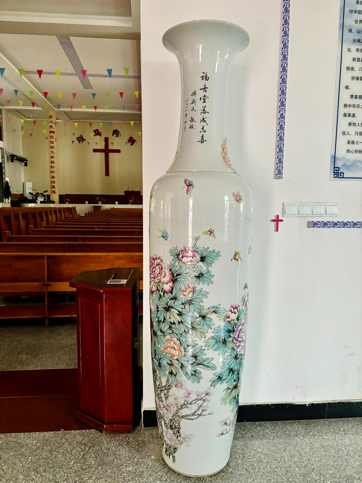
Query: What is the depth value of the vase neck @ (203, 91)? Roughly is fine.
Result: about 92 in
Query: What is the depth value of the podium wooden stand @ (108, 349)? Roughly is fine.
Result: about 112 in
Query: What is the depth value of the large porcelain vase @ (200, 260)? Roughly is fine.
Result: about 91 in
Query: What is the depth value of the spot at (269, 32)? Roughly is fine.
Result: about 109 in
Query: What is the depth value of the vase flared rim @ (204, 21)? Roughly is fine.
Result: about 88 in
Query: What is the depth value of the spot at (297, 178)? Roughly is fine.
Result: about 114 in
